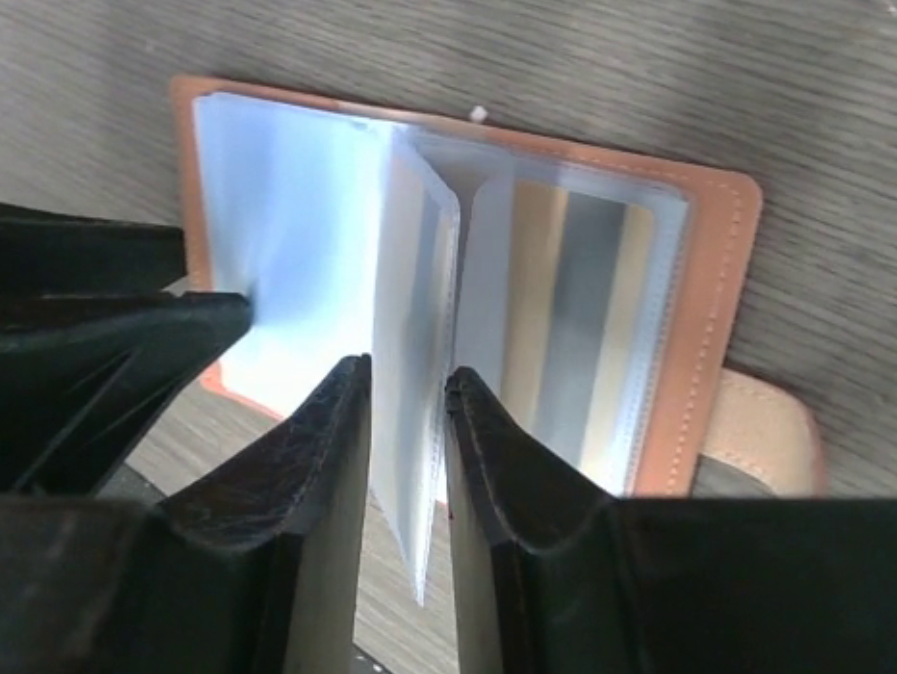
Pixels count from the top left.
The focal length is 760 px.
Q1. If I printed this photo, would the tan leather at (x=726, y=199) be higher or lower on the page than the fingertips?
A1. higher

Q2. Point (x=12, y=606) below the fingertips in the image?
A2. yes

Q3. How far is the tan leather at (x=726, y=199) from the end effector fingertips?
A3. 72 millimetres

